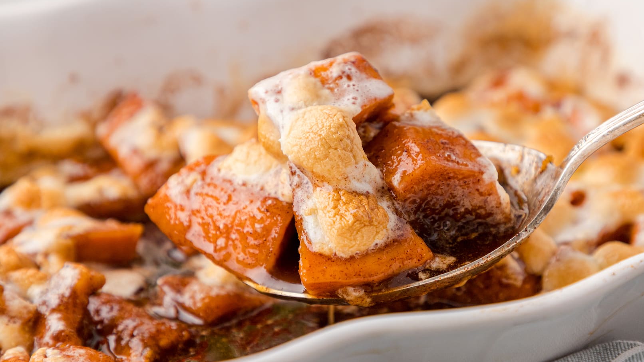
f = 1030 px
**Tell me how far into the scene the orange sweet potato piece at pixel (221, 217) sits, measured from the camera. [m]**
0.254

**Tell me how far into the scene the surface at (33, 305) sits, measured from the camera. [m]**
0.264

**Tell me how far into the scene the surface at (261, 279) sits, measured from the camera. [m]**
0.251

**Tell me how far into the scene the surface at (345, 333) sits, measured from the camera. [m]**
0.215

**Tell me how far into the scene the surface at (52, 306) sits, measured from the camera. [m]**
0.260

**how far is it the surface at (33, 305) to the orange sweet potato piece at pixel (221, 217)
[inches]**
2.2

